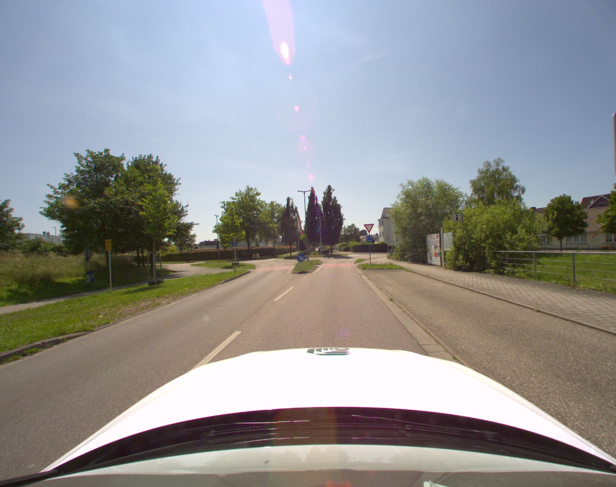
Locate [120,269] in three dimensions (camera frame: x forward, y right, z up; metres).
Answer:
(29.98, -20.49, -2.89)

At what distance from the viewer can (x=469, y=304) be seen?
6.22 metres

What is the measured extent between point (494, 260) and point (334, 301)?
7950 mm

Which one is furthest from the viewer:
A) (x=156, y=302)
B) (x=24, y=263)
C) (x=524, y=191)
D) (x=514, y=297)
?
(x=524, y=191)

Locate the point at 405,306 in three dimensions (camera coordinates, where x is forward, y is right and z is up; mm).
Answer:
(6567, 2544, -1608)

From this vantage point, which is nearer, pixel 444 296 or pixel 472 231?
pixel 444 296

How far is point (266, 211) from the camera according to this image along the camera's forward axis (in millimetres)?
53002

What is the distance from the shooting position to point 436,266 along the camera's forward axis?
15.9m

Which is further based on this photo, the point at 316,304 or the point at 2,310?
the point at 2,310

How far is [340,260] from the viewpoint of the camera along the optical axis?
105 feet

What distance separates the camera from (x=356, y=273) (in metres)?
15.7

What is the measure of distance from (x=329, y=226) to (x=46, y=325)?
3701cm

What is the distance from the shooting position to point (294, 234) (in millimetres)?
43584

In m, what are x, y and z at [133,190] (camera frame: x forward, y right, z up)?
(23.33, -14.74, 4.45)

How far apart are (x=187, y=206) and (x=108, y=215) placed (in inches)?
458

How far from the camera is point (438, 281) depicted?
402 inches

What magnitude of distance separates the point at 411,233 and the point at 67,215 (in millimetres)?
25706

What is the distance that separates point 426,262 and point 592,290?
475 inches

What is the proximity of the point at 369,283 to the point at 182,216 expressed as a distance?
2309 cm

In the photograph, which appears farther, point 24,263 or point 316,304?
point 24,263

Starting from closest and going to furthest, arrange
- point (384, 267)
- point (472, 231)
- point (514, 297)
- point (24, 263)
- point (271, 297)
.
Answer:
point (514, 297)
point (271, 297)
point (472, 231)
point (384, 267)
point (24, 263)

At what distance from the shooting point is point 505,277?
9.42 metres

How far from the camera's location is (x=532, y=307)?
5383mm
